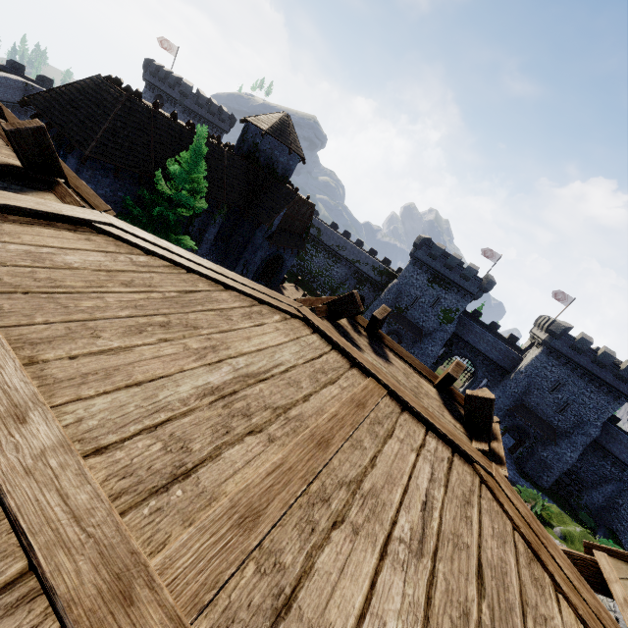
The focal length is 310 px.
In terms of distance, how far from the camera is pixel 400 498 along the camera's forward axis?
7.12 ft

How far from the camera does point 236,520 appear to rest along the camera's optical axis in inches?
54.9

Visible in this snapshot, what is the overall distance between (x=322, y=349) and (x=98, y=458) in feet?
7.75

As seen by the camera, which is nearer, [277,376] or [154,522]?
[154,522]

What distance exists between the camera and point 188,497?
1394 millimetres

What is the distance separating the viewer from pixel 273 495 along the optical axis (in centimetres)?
160

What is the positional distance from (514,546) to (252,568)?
2208mm

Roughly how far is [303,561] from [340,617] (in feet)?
0.80

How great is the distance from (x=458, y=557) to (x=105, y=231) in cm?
380

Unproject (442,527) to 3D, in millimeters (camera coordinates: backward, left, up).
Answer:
(-2135, -871, -1451)

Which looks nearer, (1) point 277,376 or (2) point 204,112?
(1) point 277,376

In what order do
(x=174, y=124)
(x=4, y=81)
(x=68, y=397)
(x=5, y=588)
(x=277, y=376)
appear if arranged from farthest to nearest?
(x=4, y=81), (x=174, y=124), (x=277, y=376), (x=68, y=397), (x=5, y=588)

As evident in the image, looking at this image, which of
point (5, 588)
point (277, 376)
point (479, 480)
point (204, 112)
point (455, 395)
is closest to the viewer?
point (5, 588)

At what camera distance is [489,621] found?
5.59 ft

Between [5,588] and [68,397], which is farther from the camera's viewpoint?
[68,397]

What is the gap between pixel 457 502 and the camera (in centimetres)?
245

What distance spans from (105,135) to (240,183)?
34.1 feet

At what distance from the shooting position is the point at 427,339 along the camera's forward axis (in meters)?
44.7

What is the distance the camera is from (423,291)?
44.8 m

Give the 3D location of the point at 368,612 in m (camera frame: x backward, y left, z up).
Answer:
(-1.41, -0.24, -1.34)

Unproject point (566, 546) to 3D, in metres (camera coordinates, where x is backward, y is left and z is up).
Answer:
(-25.48, -20.51, -18.83)

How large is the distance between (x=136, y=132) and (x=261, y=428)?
68.6 feet

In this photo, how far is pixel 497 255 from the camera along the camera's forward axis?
48156 mm
